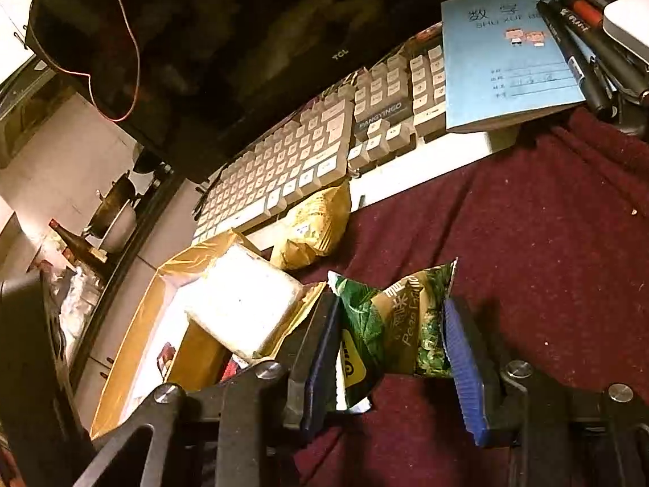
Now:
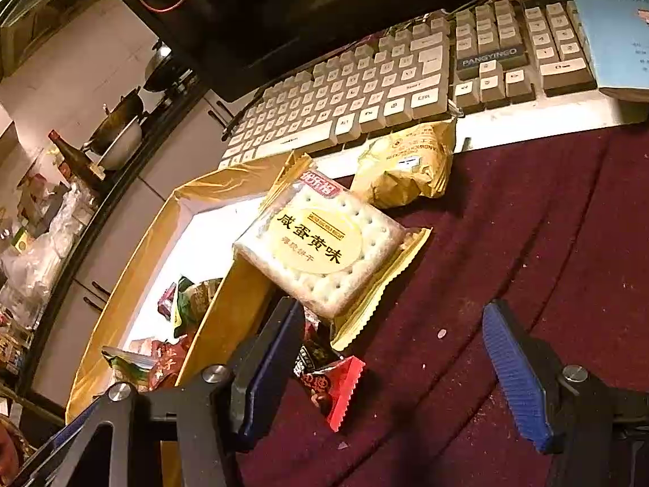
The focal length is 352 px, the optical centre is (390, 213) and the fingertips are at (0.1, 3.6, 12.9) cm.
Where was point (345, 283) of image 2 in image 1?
[262, 335]
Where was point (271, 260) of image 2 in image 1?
[212, 321]
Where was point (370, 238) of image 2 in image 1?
[279, 297]
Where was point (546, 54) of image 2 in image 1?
[421, 103]
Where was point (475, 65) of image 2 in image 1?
[367, 127]
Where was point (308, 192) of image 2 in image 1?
[234, 265]
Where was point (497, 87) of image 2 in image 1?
[379, 145]
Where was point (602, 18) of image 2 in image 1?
[465, 54]
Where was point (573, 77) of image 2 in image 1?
[440, 121]
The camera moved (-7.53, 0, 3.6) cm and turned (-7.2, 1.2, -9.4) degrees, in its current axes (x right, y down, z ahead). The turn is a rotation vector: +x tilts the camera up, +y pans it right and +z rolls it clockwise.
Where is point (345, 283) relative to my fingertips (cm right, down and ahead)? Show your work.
Match in image 1: (262, 335)
Lens distortion: too large to triangulate
Depth by eye ≈ 17.7 cm
Right of the camera = (x - centre x) · depth / focal length = (345 - 390) · 17.7 / 352 = -2.3 cm
Down from the camera = (y - centre y) · depth / focal length = (283 - 213) · 17.7 / 352 = 3.5 cm
From the fingertips = (right, down, depth) - fingertips = (-2.3, 3.5, 17.7) - (0.1, 3.6, 12.9) = (-2.4, -0.1, 4.8) cm
Is that point where the fingertips would close? no
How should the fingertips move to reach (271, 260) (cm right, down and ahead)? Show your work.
Match in image 1: (212, 321)
Lens distortion: too large to triangulate
Depth by eye ≈ 18.7 cm
Right of the camera ≈ -6.6 cm
Down from the camera ≈ 2.6 cm
From the fingertips = (right, down, depth) - fingertips = (-6.6, 2.6, 18.7) - (0.1, 3.6, 12.9) = (-6.7, -1.0, 5.8) cm
Is that point where the fingertips would close? no
